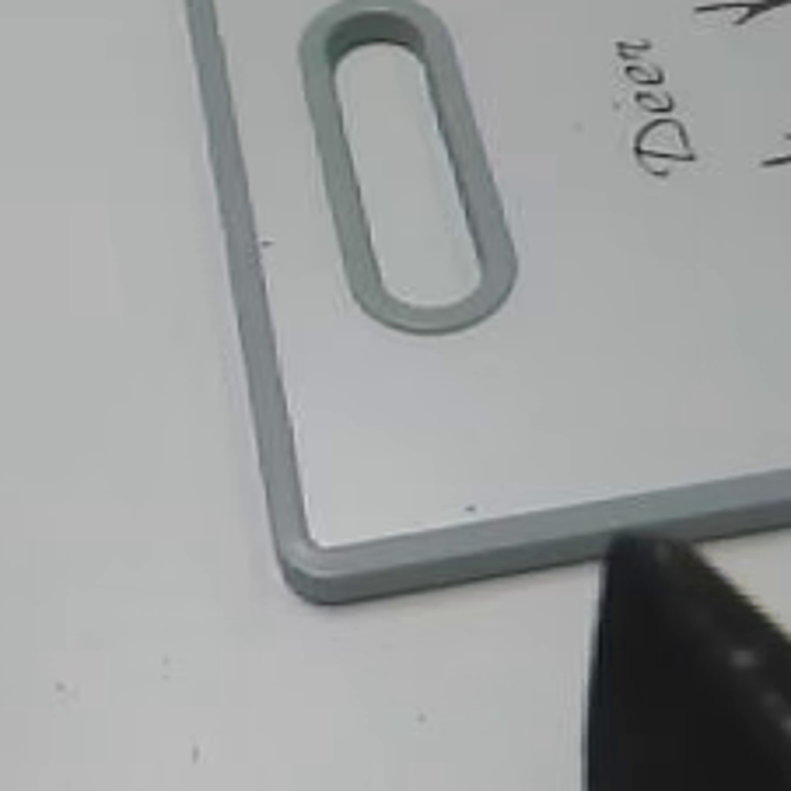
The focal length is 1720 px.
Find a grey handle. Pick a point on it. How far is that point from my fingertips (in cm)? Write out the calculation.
Where the fingertips would meet: at (254, 653), depth ≈ 12.0 cm
Grey handle: at (365, 22), depth ≈ 45.0 cm
Ahead = object depth - fingertip depth = 45.0 - 12.0 = 33.0 cm
Right of the fingertips ≈ 3.5 cm
Down from the fingertips ≈ -7.8 cm
Distance = sqrt(ahead^2 + right^2 + down^2) = sqrt(33.0^2 + 3.5^2 + (-7.8)^2) = 34.1 cm
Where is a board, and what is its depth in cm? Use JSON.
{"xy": [768, 274], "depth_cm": 38.5}
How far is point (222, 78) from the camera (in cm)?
44.3
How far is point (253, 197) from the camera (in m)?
0.417
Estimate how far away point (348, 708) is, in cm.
33.9
